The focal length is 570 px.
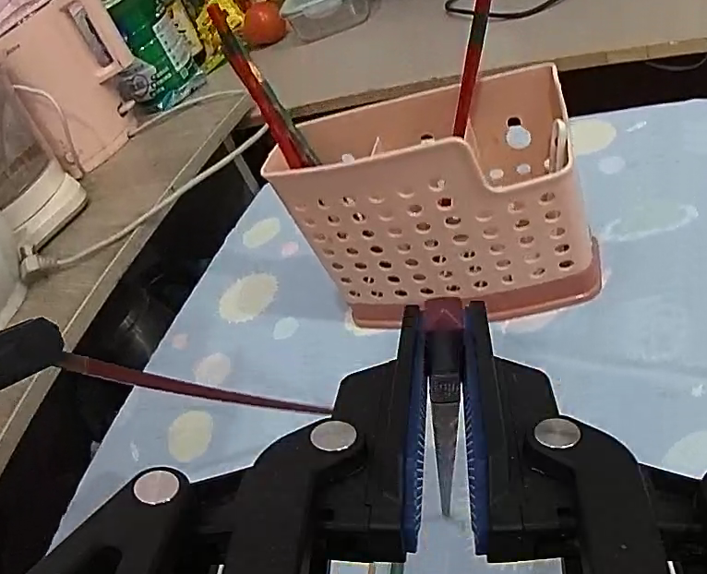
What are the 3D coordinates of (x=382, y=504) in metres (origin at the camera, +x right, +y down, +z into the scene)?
(0.003, 0.029, 0.073)

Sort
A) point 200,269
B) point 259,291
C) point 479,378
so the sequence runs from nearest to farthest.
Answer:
point 479,378
point 259,291
point 200,269

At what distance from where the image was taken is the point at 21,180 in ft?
2.219

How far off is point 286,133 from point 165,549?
1.118ft

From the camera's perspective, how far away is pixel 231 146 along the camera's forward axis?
2.495ft

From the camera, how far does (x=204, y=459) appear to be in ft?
1.336

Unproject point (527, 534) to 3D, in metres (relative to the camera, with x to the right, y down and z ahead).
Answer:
(0.021, 0.033, 0.067)

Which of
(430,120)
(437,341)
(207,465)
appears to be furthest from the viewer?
(207,465)

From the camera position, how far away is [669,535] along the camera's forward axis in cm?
6.2

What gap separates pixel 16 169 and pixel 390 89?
0.567 m

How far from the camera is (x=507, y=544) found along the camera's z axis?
0.222 feet

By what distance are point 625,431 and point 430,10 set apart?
670mm

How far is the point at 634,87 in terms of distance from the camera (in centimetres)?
54.4

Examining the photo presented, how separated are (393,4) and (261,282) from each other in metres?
0.553

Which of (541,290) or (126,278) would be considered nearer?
(541,290)

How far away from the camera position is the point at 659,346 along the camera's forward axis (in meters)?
0.307

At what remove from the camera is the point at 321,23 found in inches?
31.88

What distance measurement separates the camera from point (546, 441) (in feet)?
0.244

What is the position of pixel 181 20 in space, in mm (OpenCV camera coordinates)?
(-336, -472, 946)

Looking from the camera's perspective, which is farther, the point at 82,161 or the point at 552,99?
the point at 82,161

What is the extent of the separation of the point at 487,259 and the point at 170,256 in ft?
1.777

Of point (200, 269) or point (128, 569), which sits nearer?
point (128, 569)

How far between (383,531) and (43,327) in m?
0.182
